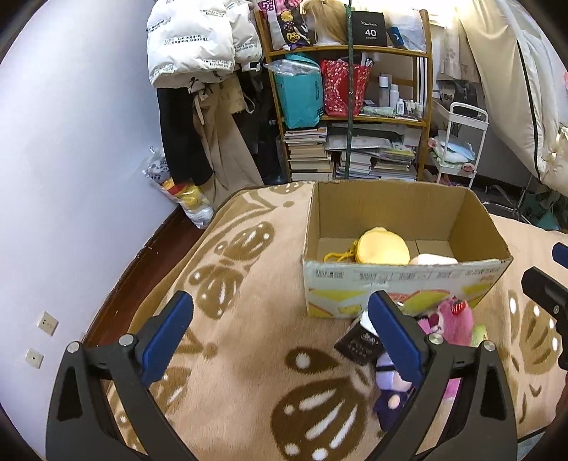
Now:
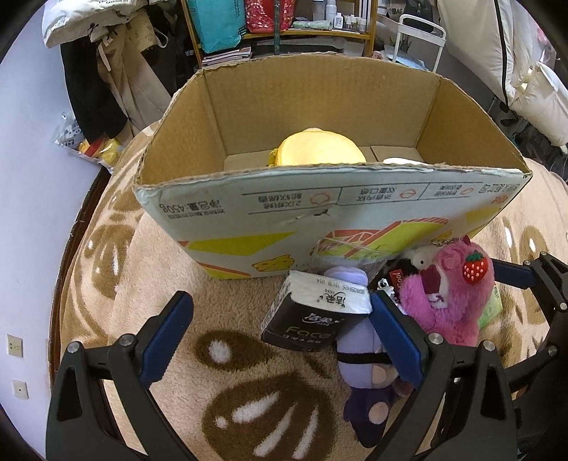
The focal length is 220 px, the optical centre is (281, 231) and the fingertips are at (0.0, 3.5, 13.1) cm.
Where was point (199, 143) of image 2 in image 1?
[314, 233]
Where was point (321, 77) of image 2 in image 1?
[389, 195]
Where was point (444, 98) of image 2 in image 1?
[467, 209]
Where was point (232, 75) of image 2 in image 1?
[335, 189]
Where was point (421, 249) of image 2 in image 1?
[434, 307]
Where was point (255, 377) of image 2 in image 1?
[323, 378]
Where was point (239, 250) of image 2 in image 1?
[335, 298]
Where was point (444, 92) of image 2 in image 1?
[468, 204]
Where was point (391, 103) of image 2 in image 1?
[431, 212]
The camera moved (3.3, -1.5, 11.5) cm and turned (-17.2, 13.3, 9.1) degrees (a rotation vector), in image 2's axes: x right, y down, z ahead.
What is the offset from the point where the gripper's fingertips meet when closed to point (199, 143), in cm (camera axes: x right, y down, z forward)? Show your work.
In image 1: (314, 233)
Lens distortion: too large to triangulate
Depth ≈ 14.8 cm
Right of the camera ≈ -6.1 cm
Down from the camera ≈ -6.6 cm
From the fingertips = (right, down, depth) − fingertips = (-6.1, -6.6, 14.8) − (0.0, 3.5, 13.1) = (-6.1, -10.1, 1.7) cm
Between the fingers? no
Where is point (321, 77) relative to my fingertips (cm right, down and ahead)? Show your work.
In image 1: (389, 195)
Lens distortion: too large to triangulate
Depth ≈ 15.5 cm
Right of the camera ≈ 3.5 cm
Down from the camera ≈ -13.4 cm
From the fingertips = (right, down, depth) − fingertips = (3.5, -13.4, 15.5) − (0.0, 3.5, 13.1) = (3.5, -16.9, 2.4) cm
Between the fingers? no
